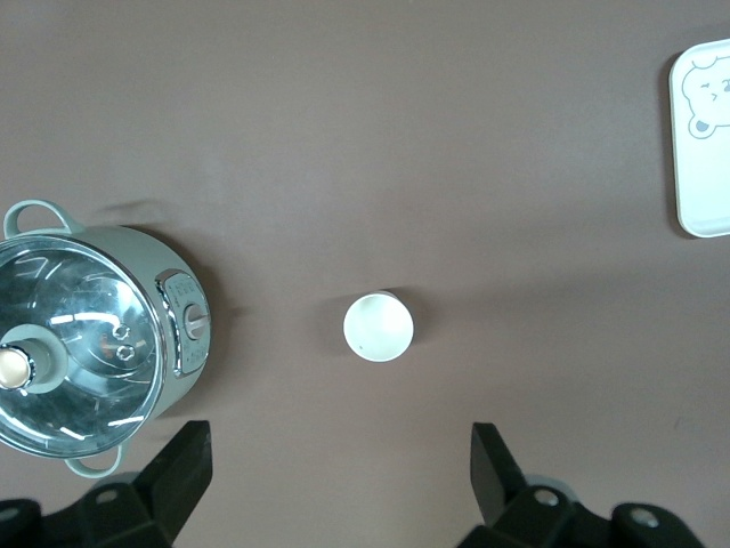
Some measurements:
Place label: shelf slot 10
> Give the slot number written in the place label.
Slot 10
> Q: distance between point (641, 380) and the lidded pot at (91, 331)? Tell me briefly.
Roughly 680 millimeters in a straight line.
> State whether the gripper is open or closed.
Open
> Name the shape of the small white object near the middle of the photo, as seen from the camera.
Round
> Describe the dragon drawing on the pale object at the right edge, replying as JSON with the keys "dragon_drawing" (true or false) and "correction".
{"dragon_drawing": false, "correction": "The drawing is of a cartoon bear-like face, not a dragon."}
